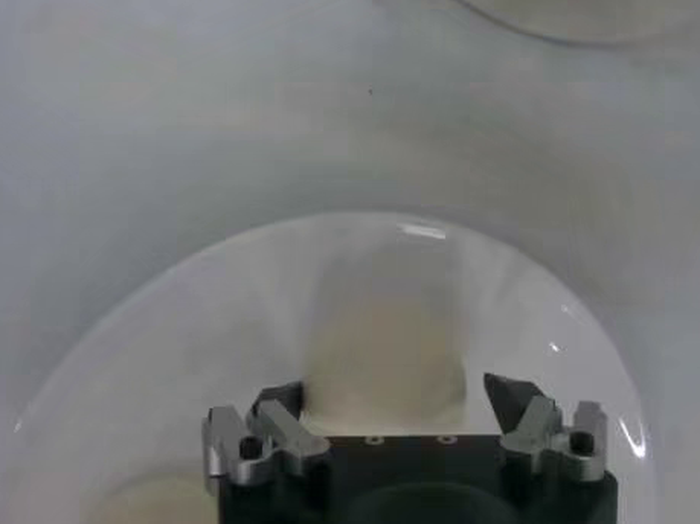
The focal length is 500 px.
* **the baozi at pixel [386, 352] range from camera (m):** 0.24
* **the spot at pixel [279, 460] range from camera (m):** 0.15
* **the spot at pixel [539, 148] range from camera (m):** 0.26
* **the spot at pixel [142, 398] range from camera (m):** 0.21
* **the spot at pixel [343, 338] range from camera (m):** 0.23
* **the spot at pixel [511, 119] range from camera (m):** 0.26
